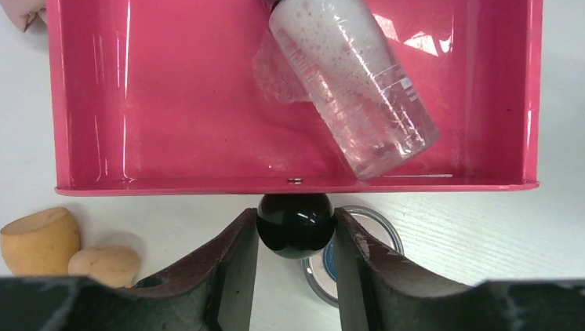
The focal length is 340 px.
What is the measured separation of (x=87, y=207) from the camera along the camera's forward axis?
0.246 meters

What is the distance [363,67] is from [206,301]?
8.7cm

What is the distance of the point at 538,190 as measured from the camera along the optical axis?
23.7 centimetres

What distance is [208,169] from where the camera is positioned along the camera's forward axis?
0.150 metres

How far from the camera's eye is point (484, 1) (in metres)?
0.137

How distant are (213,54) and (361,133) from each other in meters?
0.076

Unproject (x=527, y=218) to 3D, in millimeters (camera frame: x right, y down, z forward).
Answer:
(166, 37, 233)

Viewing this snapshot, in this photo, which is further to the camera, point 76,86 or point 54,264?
point 54,264

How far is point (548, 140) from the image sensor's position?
0.810 feet

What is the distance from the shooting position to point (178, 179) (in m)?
0.146

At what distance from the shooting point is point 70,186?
0.403 feet

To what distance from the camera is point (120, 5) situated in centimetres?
14.7

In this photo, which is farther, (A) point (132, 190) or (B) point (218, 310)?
(A) point (132, 190)

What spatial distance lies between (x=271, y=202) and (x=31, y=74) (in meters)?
0.264

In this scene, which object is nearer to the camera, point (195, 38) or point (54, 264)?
point (195, 38)

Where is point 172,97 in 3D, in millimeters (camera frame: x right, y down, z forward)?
(-52, -30, 149)

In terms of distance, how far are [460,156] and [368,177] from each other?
2.04 inches

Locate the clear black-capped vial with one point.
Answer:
[353, 85]
